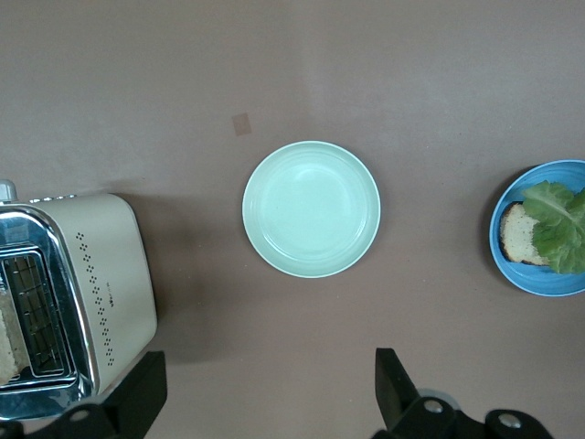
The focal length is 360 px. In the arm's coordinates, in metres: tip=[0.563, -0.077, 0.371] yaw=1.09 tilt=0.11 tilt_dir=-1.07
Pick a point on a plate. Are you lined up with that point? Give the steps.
Plate: at (312, 197)
Where the gripper would land: (303, 220)
Error right in the image ≈ 0.013 m
Error up in the image ≈ 0.035 m
Image right, in the arm's axes = (cos(yaw), sin(yaw)) = (cos(1.09), sin(1.09)) = (0.462, 0.887)
Image up, in the arm's axes = (-sin(yaw), cos(yaw)) = (-0.887, 0.462)
Move = error right × image right + error up × image up = 0.013 × (0.462, 0.887) + 0.035 × (-0.887, 0.462) = (-0.025, 0.028) m
New position = tip + move = (0.563, -0.077) + (-0.025, 0.028) = (0.538, -0.049) m
Length of the move = √((-0.025)² + 0.028²) = 0.038 m
Lined up (within 0.02 m)? 0.038 ≥ 0.02, so no
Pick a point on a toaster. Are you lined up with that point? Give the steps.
Toaster: at (76, 287)
Where the gripper would land: (303, 220)
Error right in the image ≈ -0.243 m
Error up in the image ≈ -0.044 m
Image right, in the arm's axes = (cos(yaw), sin(yaw)) = (cos(1.09), sin(1.09)) = (0.462, 0.887)
Image up, in the arm's axes = (-sin(yaw), cos(yaw)) = (-0.887, 0.462)
Move = error right × image right + error up × image up = -0.243 × (0.462, 0.887) + (-0.044) × (-0.887, 0.462) = (-0.073, -0.236) m
New position = tip + move = (0.563, -0.077) + (-0.073, -0.236) = (0.490, -0.313) m
Length of the move = √((-0.073)² + (-0.236)²) = 0.247 m
Lined up (within 0.02 m)? 0.247 ≥ 0.02, so no
